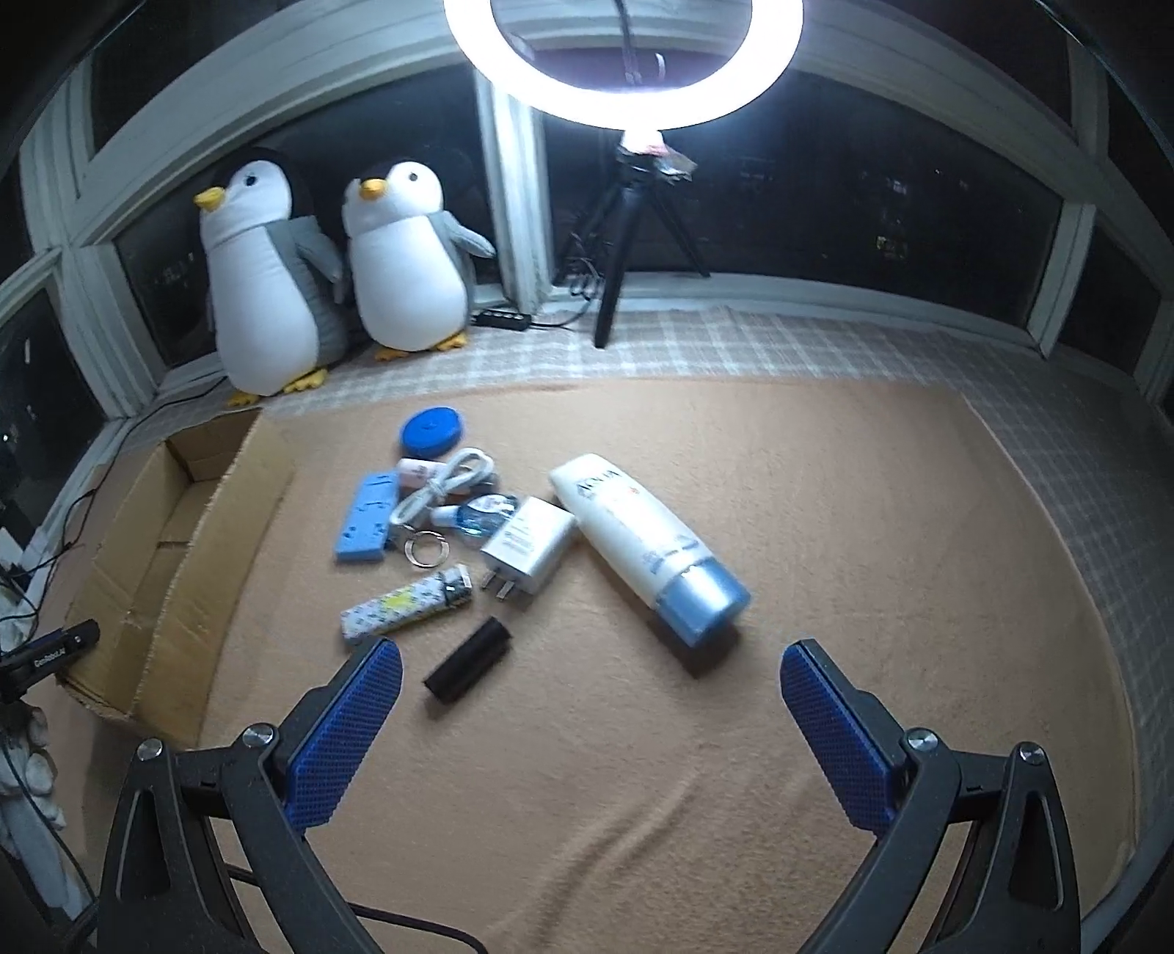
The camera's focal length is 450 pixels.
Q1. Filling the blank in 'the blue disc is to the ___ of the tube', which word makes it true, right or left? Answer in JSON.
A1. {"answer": "left"}

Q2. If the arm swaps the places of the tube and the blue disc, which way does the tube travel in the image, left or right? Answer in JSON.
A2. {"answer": "left"}

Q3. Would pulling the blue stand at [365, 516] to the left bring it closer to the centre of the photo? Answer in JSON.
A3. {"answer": "no"}

